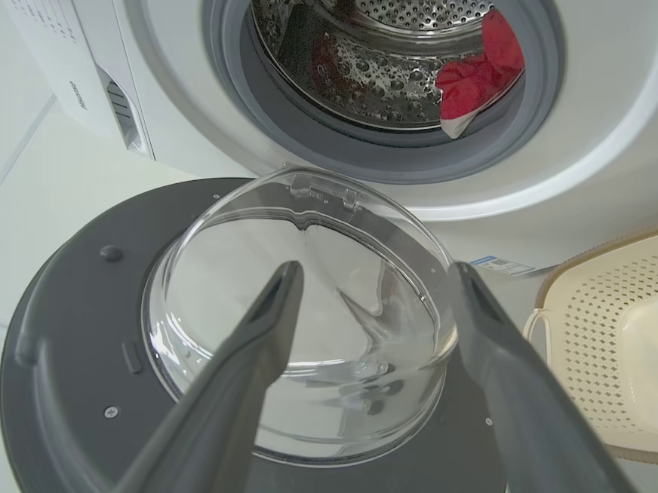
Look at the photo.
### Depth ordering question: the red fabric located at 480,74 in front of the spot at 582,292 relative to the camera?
yep

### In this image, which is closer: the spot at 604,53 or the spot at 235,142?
the spot at 604,53

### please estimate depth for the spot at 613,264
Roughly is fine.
409 mm

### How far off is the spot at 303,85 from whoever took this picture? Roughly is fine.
469 mm

